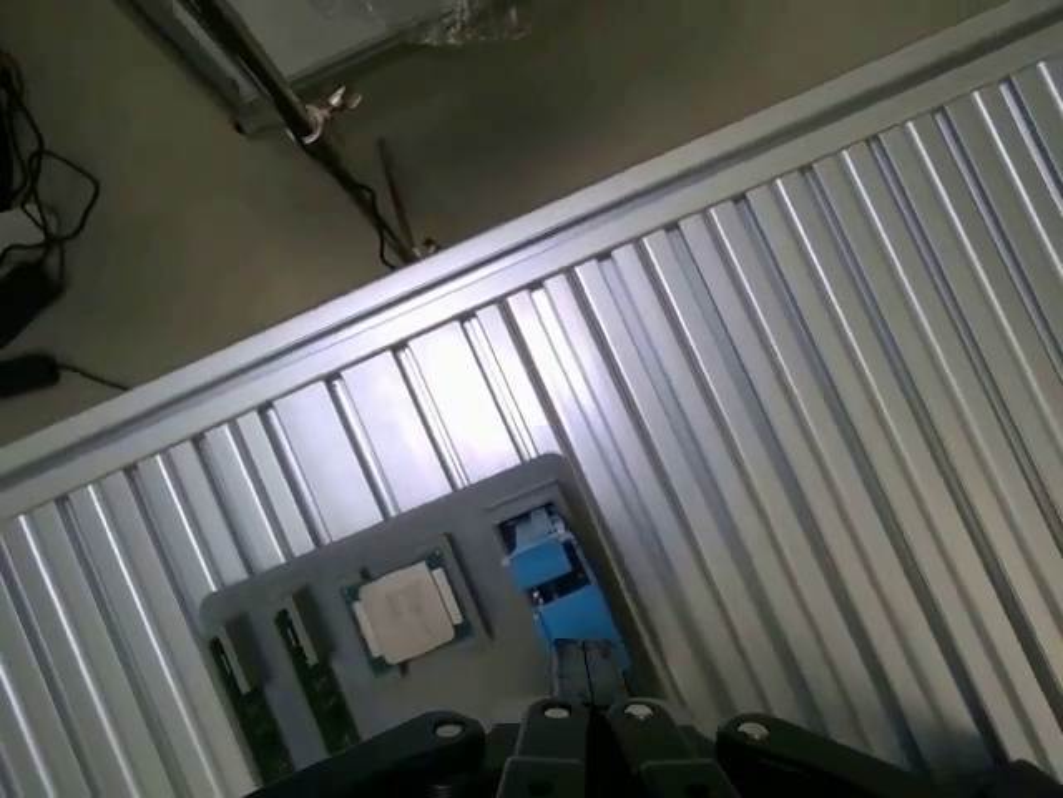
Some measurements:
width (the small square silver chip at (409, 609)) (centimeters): 5
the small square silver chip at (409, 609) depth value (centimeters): 32
